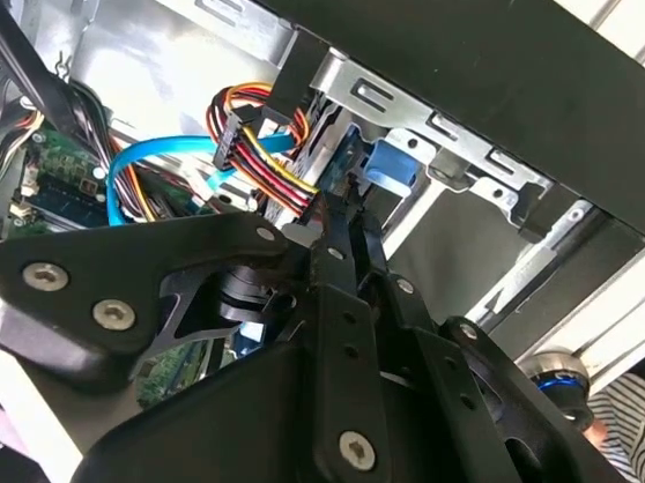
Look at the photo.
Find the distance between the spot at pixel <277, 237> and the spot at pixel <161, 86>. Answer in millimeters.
226mm

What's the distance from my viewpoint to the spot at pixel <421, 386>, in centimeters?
9.0cm

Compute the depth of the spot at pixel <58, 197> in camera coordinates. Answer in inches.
11.8in

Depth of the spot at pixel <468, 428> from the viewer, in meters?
0.077m

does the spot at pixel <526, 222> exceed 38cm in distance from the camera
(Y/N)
N

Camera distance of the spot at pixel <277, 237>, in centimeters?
11.3cm

